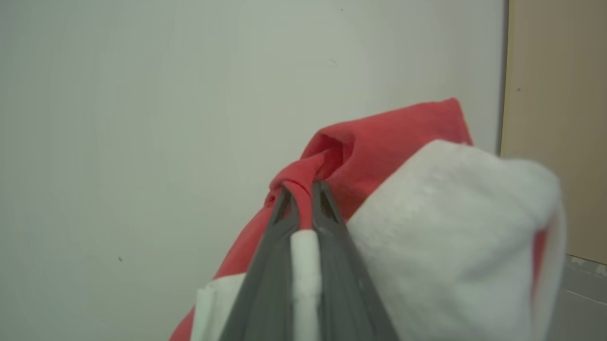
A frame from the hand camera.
please estimate depth for pixel (49, 217)
Relative to the camera, pixel (49, 217) sits at a depth of 0.289 m.
What distance separates pixel (259, 98) from the camera?
Along the camera's viewing axis, pixel (259, 98) is 0.461 m out.
Compute the norm of the vector from pixel (245, 85) to pixel (155, 61).
Measured point to point, pixel (245, 85) and pixel (155, 61) are 0.143 m apart.
Does pixel (63, 52) appear closer to the camera than pixel (155, 61) in this picture? Return a boolean.
True
